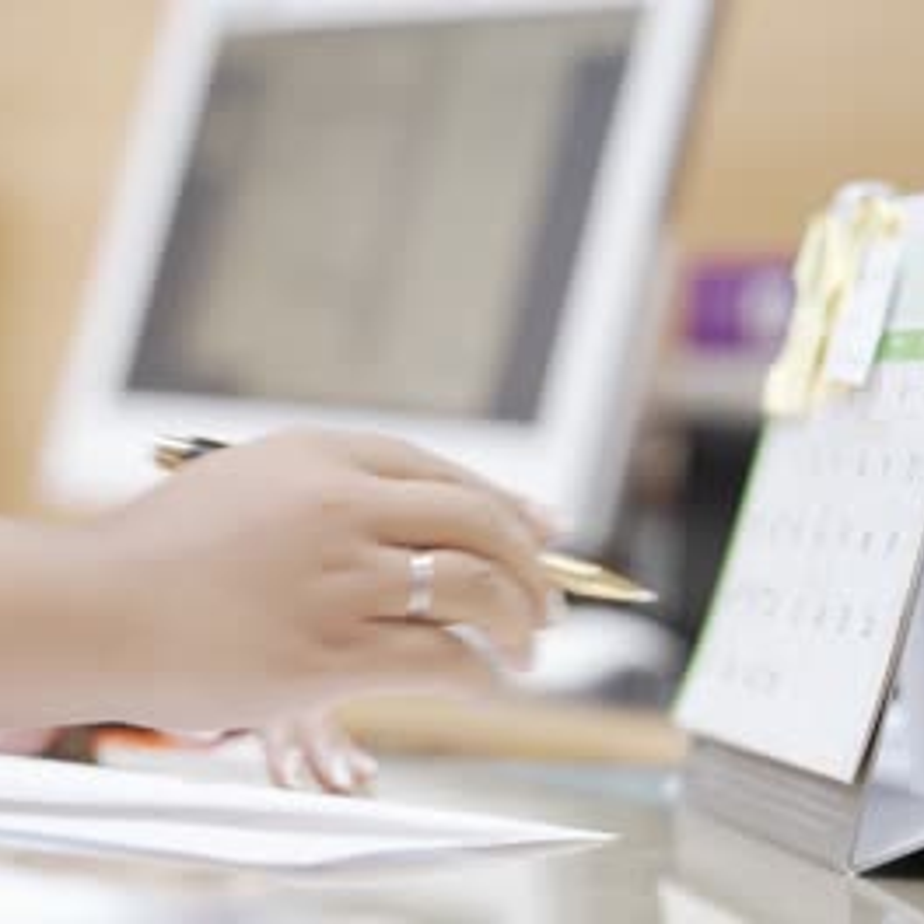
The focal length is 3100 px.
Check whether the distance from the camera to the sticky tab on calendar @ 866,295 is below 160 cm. Yes
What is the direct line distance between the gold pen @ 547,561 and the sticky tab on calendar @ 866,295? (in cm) 14 cm
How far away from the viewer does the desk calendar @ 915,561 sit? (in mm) 789 mm
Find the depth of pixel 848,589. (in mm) 825 mm
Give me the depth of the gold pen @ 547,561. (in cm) 79 cm
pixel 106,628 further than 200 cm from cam No
